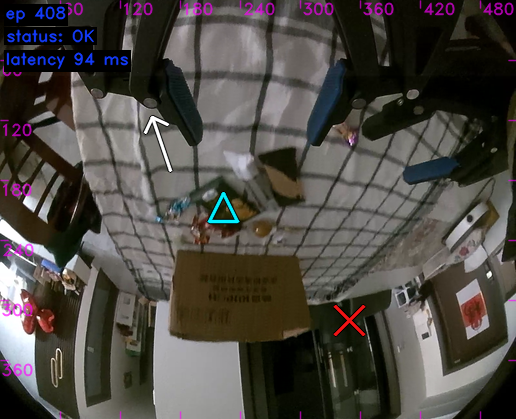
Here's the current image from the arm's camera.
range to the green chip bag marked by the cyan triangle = 10 inches.
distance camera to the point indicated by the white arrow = 7 inches.
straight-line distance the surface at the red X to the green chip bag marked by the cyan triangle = 82 inches.
